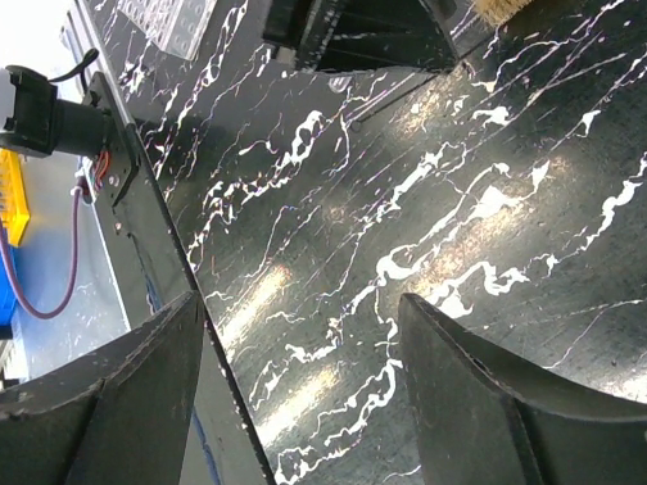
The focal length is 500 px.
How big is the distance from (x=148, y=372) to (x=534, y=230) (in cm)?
21.9

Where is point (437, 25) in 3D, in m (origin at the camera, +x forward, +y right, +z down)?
(0.223, 0.050, -0.096)

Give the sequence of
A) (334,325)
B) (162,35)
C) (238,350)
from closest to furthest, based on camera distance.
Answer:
1. (334,325)
2. (238,350)
3. (162,35)

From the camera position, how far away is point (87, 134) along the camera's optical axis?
59.0 centimetres

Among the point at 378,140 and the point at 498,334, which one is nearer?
the point at 498,334

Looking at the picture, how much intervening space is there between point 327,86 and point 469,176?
0.454ft

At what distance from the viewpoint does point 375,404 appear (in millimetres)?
320

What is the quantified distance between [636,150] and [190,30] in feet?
1.345

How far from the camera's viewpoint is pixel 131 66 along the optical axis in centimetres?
60.5

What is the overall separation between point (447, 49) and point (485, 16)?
2.19 inches

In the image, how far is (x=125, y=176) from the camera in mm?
574

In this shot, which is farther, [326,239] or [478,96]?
[326,239]

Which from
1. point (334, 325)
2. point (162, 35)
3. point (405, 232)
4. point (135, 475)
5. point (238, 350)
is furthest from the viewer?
point (162, 35)

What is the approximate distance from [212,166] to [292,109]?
0.364ft

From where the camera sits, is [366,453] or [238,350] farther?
[238,350]

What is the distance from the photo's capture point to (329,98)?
368 millimetres

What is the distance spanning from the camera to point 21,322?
824mm

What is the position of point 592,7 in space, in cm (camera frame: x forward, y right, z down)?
(24.8, 13.2, -11.6)

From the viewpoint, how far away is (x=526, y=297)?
0.260 m

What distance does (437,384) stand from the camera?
10.7 cm

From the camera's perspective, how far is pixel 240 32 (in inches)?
17.75

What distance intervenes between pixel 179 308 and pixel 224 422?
1.080 ft

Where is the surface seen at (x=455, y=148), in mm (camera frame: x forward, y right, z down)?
(294, 76, -55)
